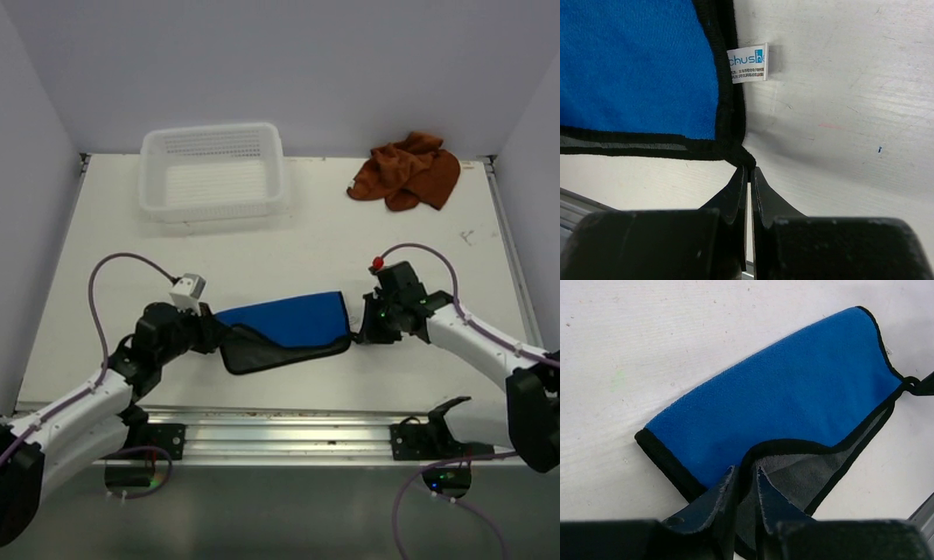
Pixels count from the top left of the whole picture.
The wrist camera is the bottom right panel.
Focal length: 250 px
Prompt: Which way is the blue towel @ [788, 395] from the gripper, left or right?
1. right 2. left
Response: 1

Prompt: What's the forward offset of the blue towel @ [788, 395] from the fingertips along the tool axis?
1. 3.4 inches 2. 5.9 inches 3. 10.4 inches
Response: 1

